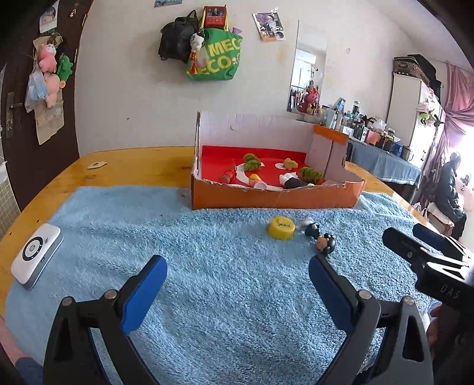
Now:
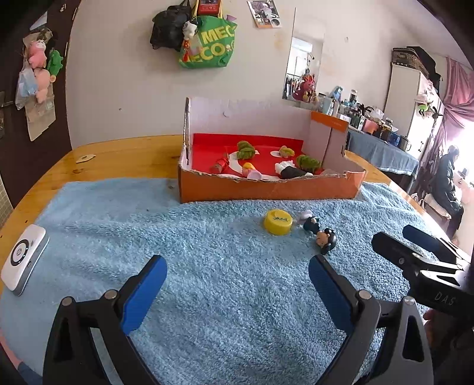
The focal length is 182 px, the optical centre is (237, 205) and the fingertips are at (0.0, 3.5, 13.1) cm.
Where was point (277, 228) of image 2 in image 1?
[280, 233]
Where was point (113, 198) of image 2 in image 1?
[128, 203]
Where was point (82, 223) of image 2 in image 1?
[98, 224]
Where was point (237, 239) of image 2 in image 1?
[244, 242]
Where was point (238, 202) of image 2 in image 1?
[245, 210]
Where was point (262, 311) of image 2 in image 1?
[267, 305]
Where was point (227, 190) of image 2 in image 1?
[235, 198]
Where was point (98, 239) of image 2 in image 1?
[113, 239]
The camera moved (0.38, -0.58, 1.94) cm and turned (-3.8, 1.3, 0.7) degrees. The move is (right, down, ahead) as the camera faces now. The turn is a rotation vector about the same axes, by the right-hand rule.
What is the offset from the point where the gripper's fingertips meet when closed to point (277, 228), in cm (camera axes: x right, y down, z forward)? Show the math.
In image 1: (280, 233)
Lens distortion: small
Without the rotation = (280, 233) rotated by (3.8, -1.3, -0.7) degrees = (276, 220)
Parallax in y = 220 - 228 = -8 px, too small to triangulate
Depth: about 18.1 cm
Right of the camera = (x - centre x) * depth / focal length = (277 - 237) * 18.1 / 182 = 4.0 cm
Down from the camera = (y - centre y) * depth / focal length = (228 - 205) * 18.1 / 182 = 2.3 cm
From the fingertips = (right, down, depth) - fingertips = (4.0, 2.3, 18.1) - (0.0, 3.5, 13.1) = (4.0, -1.2, 5.0) cm
Would closing now pinch that exact spot? no
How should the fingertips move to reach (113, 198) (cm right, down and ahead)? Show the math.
In image 1: (128, 203)
Lens distortion: too large to triangulate
Depth: about 20.0 cm
Right of the camera: about -16.3 cm
Down from the camera: about -1.0 cm
From the fingertips = (right, down, depth) - fingertips = (-16.3, -1.0, 20.0) - (0.0, 3.5, 13.1) = (-16.3, -4.5, 6.9) cm
Would closing now pinch that exact spot? no
